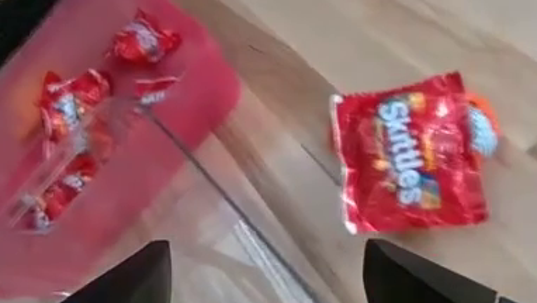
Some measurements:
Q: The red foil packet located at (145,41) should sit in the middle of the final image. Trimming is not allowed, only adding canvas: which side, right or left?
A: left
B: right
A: A
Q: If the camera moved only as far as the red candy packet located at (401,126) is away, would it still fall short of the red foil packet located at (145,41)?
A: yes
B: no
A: A
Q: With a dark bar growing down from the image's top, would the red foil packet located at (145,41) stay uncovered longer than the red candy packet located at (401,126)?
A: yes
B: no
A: B
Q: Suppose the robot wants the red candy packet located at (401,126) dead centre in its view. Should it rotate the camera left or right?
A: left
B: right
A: B
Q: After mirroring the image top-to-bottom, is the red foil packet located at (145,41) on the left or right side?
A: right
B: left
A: B
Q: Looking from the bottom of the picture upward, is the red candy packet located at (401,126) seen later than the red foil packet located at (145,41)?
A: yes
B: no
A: B
